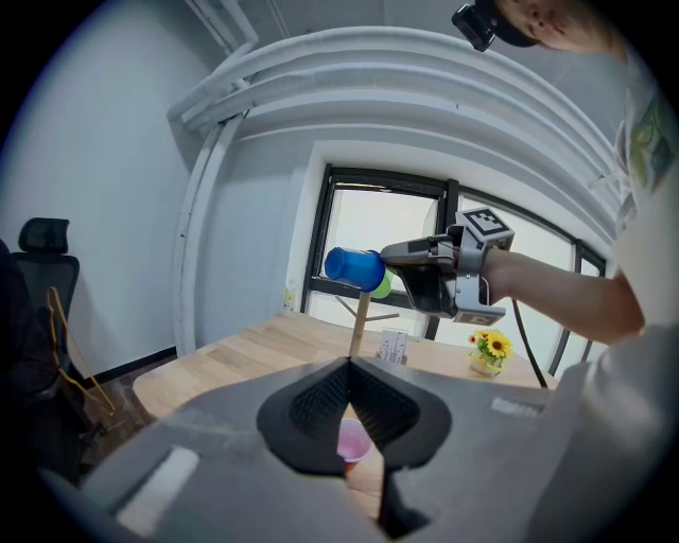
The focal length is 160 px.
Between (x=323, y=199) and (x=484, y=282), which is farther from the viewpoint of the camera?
(x=323, y=199)

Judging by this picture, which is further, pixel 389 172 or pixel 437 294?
pixel 389 172

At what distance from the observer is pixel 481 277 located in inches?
6.45

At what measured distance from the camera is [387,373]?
8.0 centimetres

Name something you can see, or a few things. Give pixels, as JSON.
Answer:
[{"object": "pink cup", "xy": [352, 440]}]

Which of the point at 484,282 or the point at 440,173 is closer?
the point at 484,282

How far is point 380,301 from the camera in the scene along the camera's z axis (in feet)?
3.539

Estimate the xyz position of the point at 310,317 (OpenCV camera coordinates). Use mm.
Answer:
(-182, 232, 856)

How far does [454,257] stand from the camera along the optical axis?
7.40 inches

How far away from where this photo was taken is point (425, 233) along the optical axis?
41.18 inches

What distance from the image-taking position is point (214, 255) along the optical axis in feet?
3.298

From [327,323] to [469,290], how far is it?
72.2 centimetres

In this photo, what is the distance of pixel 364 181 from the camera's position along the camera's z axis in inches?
41.18

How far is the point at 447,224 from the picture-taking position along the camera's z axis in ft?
3.047

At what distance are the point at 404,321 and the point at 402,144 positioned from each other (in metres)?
1.139

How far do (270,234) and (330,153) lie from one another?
68.6 cm

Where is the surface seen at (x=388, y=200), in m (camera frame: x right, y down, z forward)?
(0.332, -0.548, 1.083)

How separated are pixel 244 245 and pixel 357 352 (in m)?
0.987
